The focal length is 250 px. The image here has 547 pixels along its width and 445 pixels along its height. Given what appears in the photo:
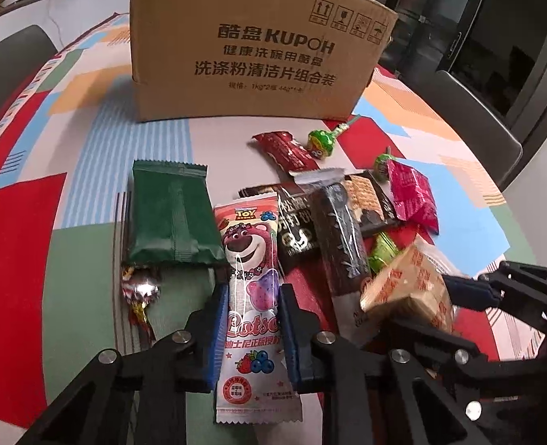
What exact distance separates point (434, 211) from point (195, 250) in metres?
0.190

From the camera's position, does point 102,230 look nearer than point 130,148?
Yes

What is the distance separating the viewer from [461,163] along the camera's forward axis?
334 millimetres

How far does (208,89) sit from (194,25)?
62 mm

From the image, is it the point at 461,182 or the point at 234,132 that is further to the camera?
the point at 461,182

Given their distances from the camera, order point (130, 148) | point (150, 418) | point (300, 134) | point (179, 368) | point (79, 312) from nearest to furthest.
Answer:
point (150, 418), point (179, 368), point (79, 312), point (130, 148), point (300, 134)

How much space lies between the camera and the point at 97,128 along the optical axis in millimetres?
178

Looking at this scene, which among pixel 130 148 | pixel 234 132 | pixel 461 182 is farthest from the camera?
pixel 461 182

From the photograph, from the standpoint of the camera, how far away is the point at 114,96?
21.4cm

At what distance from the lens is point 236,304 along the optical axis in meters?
0.110

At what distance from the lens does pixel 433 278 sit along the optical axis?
0.113m

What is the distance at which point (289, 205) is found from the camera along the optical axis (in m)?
0.153

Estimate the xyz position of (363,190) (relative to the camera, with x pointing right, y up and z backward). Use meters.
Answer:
(0.069, 0.024, -0.181)

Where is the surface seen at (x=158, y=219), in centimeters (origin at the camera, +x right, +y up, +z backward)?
(-5.8, 0.2, -11.7)

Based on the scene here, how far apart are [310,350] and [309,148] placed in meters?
0.176

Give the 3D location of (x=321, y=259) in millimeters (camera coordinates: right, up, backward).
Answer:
(30, -23, -154)

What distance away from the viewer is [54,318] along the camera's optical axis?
89mm

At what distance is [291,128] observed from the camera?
0.233m

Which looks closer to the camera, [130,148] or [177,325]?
[177,325]

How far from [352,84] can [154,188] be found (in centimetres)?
21.6

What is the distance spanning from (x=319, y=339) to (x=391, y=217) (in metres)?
0.130

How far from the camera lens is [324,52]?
0.183 meters

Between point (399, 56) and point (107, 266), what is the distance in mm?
2029
